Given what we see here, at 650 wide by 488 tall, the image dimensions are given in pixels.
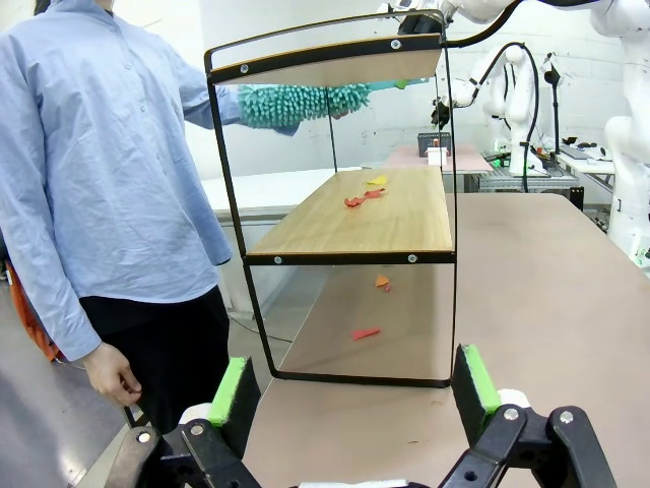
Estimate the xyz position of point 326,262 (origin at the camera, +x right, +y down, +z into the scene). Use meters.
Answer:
(-0.006, 0.000, 0.344)

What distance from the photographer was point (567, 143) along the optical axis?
7.476ft

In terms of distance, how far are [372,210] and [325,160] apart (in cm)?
311.7

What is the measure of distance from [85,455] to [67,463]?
0.348ft

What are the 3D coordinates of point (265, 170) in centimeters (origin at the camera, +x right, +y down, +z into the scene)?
(-43.7, -60.3, 230.9)

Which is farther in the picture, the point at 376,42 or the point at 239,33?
the point at 239,33

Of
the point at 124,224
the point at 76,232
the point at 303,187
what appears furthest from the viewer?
the point at 303,187

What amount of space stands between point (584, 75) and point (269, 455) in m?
3.862

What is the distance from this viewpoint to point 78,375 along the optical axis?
166.6cm

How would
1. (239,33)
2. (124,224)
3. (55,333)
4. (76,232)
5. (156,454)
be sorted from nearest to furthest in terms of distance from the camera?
(156,454) → (55,333) → (76,232) → (124,224) → (239,33)

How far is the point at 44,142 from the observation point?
1.225 ft

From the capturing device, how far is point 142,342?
54.8 centimetres

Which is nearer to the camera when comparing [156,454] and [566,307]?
[156,454]

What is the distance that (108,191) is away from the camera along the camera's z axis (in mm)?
444

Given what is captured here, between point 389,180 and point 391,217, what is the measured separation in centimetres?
19.2

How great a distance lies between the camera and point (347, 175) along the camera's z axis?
64.4cm

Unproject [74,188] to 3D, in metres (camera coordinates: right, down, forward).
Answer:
(-0.354, -0.102, 0.410)

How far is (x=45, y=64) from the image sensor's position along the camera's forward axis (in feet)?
1.074

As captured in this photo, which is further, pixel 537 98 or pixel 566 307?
pixel 537 98

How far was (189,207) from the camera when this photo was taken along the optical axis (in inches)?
24.61

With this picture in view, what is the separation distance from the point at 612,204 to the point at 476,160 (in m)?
1.191

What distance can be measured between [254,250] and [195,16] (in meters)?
1.832

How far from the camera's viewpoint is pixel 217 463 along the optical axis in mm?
81
